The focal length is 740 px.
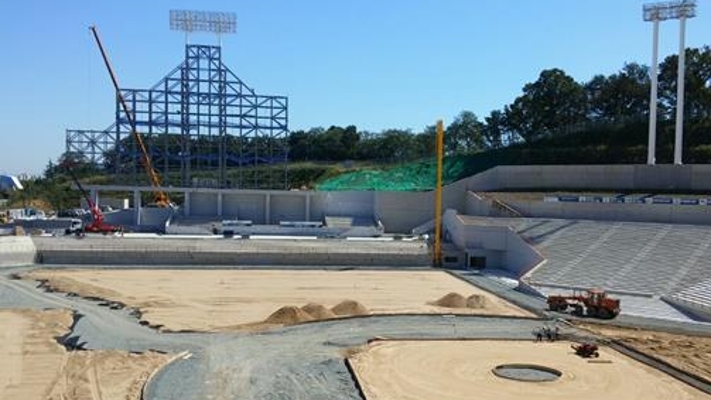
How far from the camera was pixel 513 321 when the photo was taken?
114 ft

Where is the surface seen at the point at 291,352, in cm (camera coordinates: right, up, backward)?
(-234, -563, -2719)

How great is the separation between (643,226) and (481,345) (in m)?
27.4

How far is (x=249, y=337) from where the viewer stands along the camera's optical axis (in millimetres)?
30024

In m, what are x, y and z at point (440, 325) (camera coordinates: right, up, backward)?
(3.84, -5.70, -33.25)

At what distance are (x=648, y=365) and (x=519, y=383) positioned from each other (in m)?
5.82

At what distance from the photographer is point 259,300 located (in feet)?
133

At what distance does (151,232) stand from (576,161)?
141ft

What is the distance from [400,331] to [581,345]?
770 cm

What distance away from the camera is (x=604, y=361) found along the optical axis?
2640cm

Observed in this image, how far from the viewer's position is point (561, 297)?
37.3m

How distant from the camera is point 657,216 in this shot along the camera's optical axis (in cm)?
5288

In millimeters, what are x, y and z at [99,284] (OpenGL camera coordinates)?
(-15566, -5171, -45267)

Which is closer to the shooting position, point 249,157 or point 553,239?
point 553,239

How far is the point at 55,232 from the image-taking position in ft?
219

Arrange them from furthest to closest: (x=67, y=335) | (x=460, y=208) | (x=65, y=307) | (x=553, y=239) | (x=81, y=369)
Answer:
(x=460, y=208) → (x=553, y=239) → (x=65, y=307) → (x=67, y=335) → (x=81, y=369)

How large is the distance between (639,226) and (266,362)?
35280 millimetres

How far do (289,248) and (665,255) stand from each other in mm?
27049

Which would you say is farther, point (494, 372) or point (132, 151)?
point (132, 151)

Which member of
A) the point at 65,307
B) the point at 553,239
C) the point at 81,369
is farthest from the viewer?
the point at 553,239

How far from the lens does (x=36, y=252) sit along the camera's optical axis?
181 feet

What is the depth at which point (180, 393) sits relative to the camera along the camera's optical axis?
21505mm
